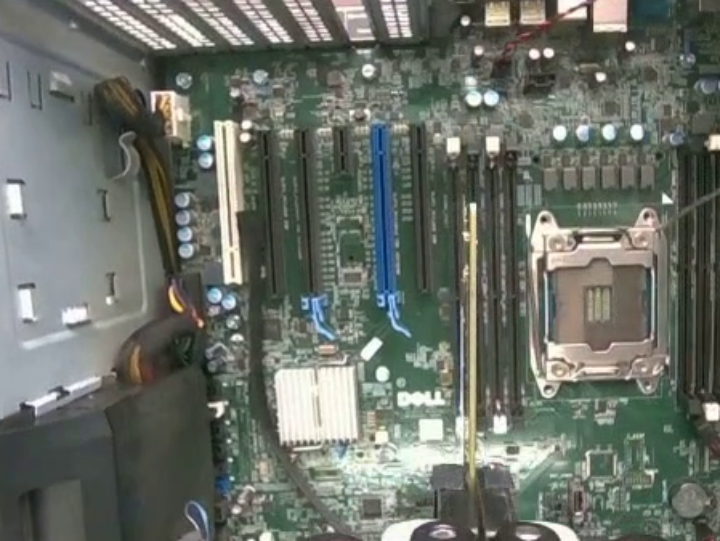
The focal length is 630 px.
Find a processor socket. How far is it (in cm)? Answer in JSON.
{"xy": [597, 289], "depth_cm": 34.9}
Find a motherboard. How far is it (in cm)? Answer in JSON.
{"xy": [576, 166], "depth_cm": 34.4}
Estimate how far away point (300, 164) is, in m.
0.340
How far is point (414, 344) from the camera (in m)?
0.356
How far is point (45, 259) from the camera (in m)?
0.247
